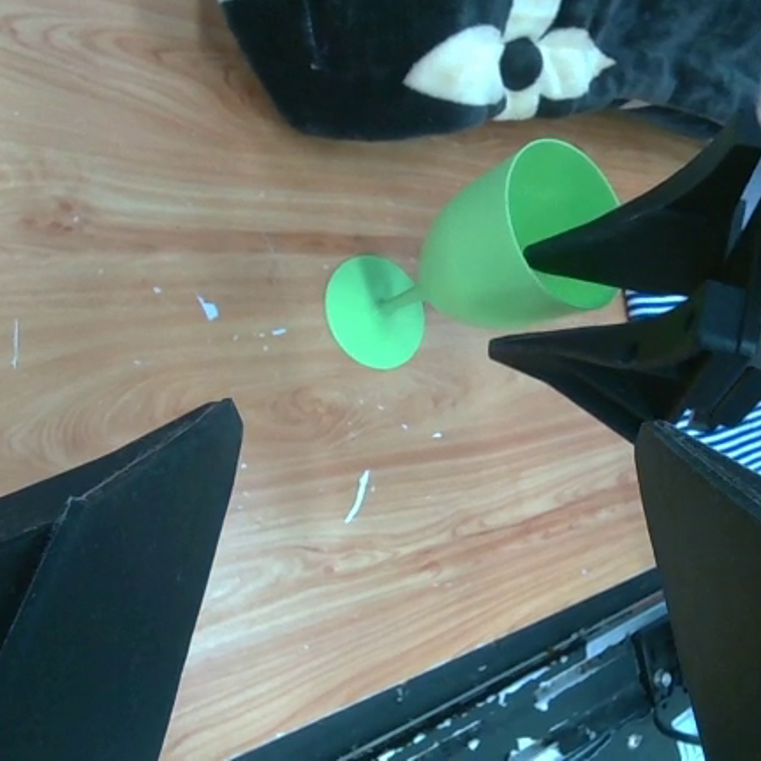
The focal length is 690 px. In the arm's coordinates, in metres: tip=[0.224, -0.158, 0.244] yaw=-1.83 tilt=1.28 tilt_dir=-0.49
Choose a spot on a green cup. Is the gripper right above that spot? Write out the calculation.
Green cup: pixel (546, 189)
Going straight down, the gripper lands at: (137, 502)
Error right in the picture ≈ 0.136 m
Error up in the picture ≈ 0.156 m
Picture right, in the arm's axes = (cos(yaw), sin(yaw)) = (cos(-1.83), sin(-1.83)) = (-0.256, -0.967)
Picture up, in the arm's axes = (-sin(yaw), cos(yaw)) = (0.967, -0.256)
Move = error right × picture right + error up × picture up = 0.136 × (-0.256, -0.967) + 0.156 × (0.967, -0.256) = (0.116, -0.171) m
New position = tip + move = (0.224, -0.158) + (0.116, -0.171) = (0.340, -0.329) m
Distance to move = √(0.116² + (-0.171)²) = 0.207 m
Lined up (within 0.02 m)? 0.207 ≥ 0.02, so no
